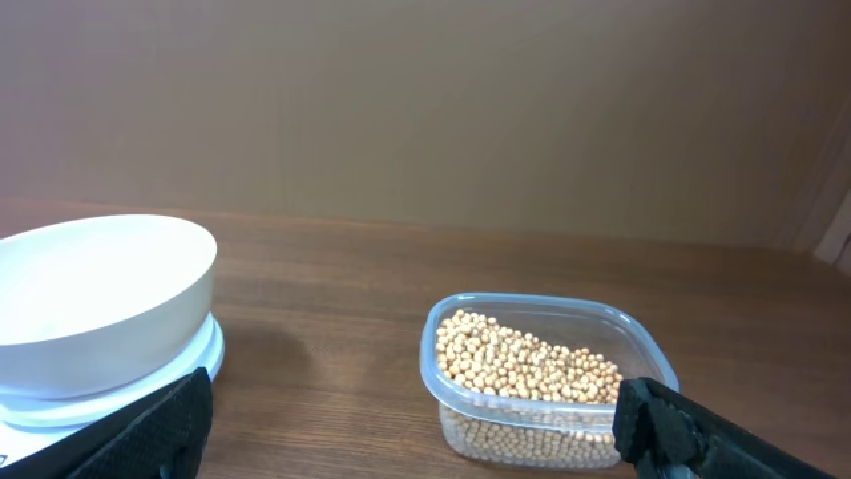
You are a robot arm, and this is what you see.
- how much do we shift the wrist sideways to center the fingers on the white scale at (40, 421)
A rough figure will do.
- left by 23 cm
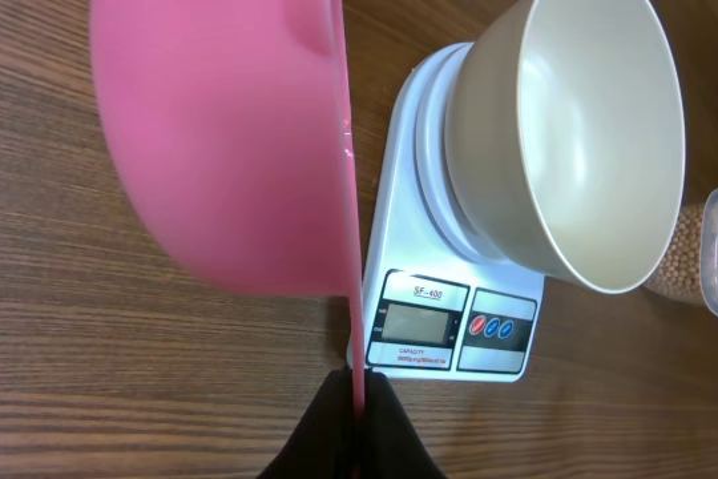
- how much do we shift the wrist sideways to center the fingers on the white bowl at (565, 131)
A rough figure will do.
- right by 14 cm
